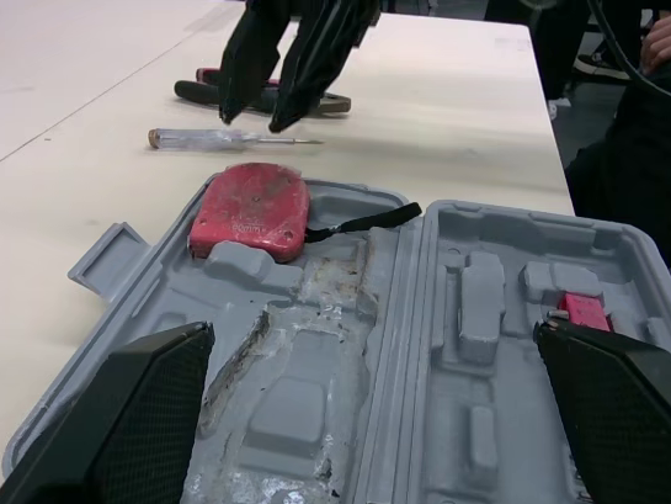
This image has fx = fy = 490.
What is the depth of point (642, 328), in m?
0.22
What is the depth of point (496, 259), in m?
0.24
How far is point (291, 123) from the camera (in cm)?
22.0
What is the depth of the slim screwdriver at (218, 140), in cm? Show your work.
Actual span ~ 13.0 cm
Opposite edges: (149, 139), (321, 142)
Span in pixels = sqrt((321 - 149)**2 + (142 - 139)**2) = 172 px
Distance from the camera = focal length * actual span / span in pixels = 490 * 13.0 / 172 = 37.0 cm
